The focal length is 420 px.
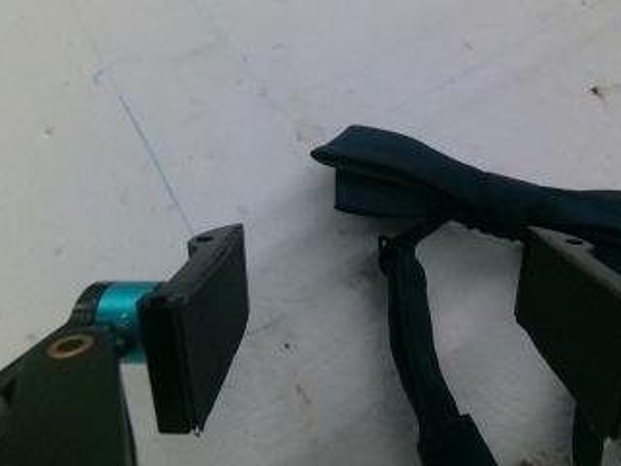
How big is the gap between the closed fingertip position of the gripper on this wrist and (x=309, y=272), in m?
0.038

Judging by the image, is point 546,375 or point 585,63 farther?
point 585,63

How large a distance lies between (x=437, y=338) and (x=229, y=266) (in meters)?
0.074

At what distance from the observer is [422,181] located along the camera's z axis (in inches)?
4.78

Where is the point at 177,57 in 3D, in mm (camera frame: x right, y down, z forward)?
(-61, -81, 200)

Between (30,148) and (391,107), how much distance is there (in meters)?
0.151

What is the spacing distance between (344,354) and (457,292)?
0.139ft

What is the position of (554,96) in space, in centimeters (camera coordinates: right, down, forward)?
(10.2, -5.7, 16.9)

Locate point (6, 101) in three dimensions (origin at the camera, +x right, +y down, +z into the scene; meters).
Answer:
(-0.135, -0.058, 0.197)

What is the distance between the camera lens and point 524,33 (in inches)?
7.31

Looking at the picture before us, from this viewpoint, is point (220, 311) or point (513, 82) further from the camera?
point (513, 82)

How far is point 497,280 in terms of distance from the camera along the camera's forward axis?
0.448 feet

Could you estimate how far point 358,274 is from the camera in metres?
0.143

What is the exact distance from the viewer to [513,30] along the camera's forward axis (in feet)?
0.616

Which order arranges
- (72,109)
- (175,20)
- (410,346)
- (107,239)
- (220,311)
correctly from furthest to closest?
1. (175,20)
2. (72,109)
3. (107,239)
4. (410,346)
5. (220,311)

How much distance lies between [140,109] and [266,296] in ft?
0.341

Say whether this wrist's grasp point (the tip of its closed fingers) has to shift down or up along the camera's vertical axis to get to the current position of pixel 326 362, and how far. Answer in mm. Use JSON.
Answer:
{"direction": "down", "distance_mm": 33}

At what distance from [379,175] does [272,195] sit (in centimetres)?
5.2

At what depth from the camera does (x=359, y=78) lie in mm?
183

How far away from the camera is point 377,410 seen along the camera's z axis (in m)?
0.124

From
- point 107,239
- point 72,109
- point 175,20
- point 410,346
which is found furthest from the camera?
point 175,20

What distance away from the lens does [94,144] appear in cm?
18.1

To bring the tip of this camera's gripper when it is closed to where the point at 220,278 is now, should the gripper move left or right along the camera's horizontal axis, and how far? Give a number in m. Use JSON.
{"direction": "left", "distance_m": 0.036}

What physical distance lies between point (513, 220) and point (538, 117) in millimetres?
68

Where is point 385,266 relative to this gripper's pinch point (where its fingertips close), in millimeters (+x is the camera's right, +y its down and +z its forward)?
(6, 4, 23)

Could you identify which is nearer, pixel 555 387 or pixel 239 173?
pixel 555 387

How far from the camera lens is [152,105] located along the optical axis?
0.614 feet
